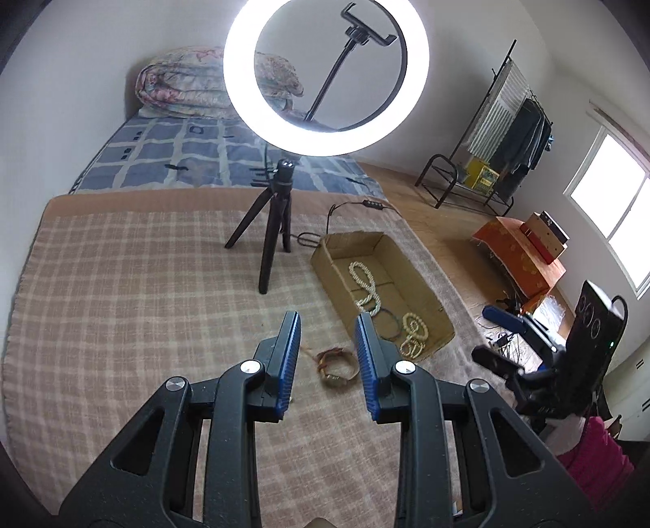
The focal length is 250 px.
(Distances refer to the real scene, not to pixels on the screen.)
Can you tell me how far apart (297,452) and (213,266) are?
12.22 inches

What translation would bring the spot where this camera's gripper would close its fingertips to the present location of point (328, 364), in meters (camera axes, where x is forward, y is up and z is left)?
(0.210, -0.121, -0.004)

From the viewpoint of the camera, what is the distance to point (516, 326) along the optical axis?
213 mm

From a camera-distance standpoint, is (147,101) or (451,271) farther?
(451,271)

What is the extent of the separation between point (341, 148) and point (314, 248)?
0.782 ft

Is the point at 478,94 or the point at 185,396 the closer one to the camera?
the point at 185,396

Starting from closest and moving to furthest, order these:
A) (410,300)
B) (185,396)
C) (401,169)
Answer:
(185,396) < (410,300) < (401,169)

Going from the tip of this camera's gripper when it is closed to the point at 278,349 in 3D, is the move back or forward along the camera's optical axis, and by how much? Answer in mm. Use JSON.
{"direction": "back", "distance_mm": 41}

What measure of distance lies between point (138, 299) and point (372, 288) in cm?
40.3

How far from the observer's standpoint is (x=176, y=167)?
0.551 meters

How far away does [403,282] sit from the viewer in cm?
48.9

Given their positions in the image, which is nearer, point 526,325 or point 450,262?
point 526,325

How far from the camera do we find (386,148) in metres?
1.935

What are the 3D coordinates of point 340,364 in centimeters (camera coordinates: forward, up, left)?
(34.7, -15.9, -2.1)

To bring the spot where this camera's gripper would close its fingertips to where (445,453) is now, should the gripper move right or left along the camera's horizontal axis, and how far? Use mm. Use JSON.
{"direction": "right", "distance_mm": 29}

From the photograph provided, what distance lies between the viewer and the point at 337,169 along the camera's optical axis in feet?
2.875

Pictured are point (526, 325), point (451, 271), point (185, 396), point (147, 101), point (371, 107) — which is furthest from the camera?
point (371, 107)

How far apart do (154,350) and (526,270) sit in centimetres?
188.2

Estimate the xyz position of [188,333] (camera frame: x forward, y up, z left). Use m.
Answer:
(0.293, -0.105, 0.188)

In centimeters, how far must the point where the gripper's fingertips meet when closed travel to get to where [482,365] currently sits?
15.1

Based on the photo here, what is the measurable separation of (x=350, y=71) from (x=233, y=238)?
1550mm

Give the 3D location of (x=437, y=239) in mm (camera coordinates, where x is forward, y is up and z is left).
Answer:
(1493, 111, -713)

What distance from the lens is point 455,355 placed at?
0.431 metres

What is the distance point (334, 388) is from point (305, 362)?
0.056 m

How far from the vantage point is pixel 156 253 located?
1.160 ft

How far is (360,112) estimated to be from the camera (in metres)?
1.609

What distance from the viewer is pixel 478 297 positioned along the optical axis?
3.984 feet
